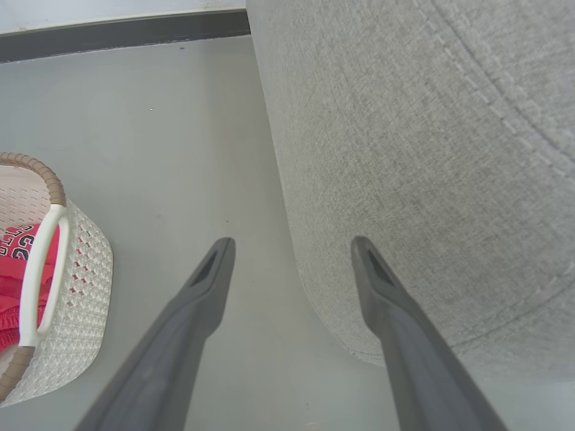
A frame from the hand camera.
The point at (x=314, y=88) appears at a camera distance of 15.9 cm.
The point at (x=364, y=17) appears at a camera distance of 12.4 cm.
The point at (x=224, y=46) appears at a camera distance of 56.2 cm.
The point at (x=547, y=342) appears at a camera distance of 8.9 cm.
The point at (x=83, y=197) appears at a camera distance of 43.0 cm.
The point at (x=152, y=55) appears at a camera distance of 54.9 cm.
